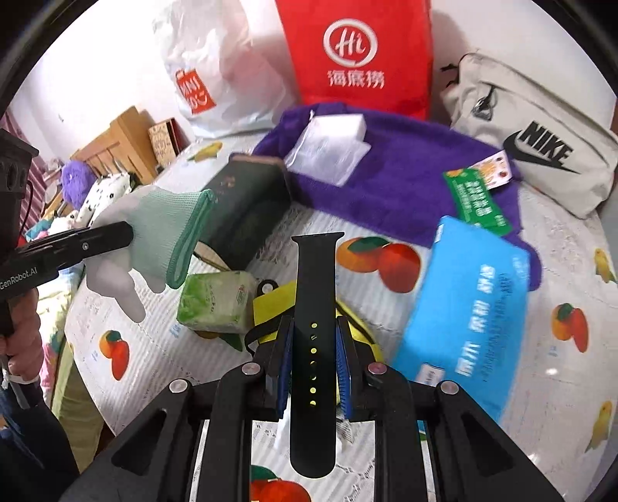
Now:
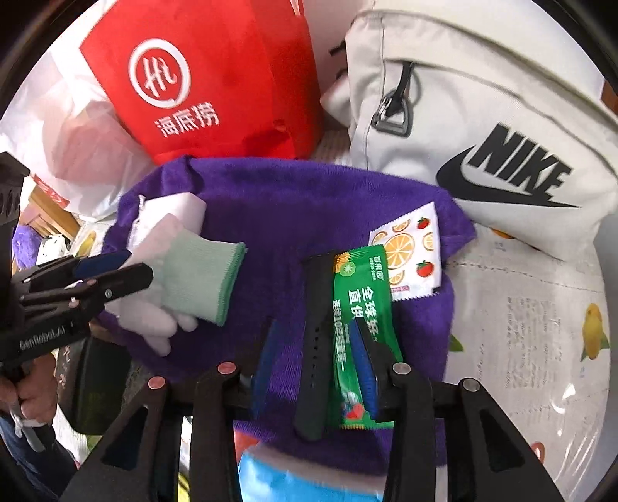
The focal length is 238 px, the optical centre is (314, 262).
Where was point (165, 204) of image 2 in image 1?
[341, 120]
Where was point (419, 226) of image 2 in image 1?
[497, 160]
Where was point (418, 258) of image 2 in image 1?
[499, 171]
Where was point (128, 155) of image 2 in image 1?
[282, 88]
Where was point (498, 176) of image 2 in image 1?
[533, 147]
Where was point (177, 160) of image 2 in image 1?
[335, 103]
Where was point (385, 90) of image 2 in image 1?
[479, 97]
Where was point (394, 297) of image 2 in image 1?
[488, 187]
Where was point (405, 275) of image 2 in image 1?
[493, 178]
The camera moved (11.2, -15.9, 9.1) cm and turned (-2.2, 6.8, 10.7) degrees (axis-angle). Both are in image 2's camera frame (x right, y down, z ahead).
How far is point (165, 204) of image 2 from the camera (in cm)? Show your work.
Match in image 1: (341, 120)
Lens distortion: too large to triangulate
Depth by eye ≈ 19.3 cm
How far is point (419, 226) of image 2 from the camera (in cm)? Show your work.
Match in image 1: (497, 160)
Lens distortion: too large to triangulate
Depth by eye ≈ 14.9 cm
